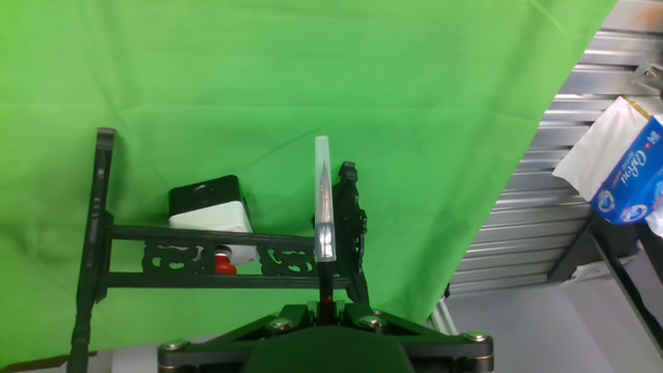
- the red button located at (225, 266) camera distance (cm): 44.3
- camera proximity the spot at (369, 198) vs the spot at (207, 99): spot at (207, 99)
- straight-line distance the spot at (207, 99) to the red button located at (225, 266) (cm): 15.5
